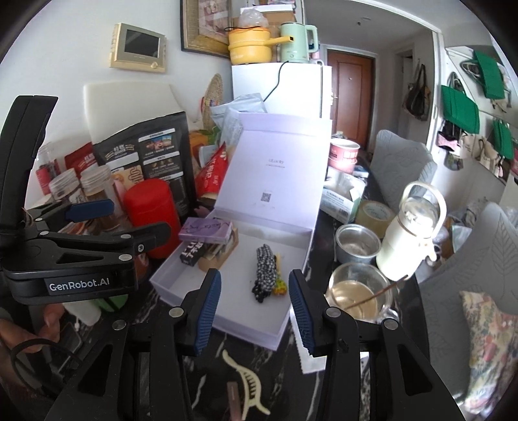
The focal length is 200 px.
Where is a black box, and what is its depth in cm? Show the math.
Position in the image: (193, 254)
Edges: (184, 263), (201, 242)
Size in the image = √((201 − 184)² + (263 − 242)²) = 27 px
Real size ≈ 4.7 cm
Depth = focal length × real size ÷ size in the image = 200 × 4.7 ÷ 27 = 34.8 cm
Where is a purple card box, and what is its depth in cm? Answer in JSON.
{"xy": [207, 230], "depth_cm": 34.3}
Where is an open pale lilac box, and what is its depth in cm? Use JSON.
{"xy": [242, 313], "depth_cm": 30.0}
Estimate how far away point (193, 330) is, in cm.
7.0
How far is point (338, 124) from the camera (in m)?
3.274
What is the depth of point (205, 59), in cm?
70.2
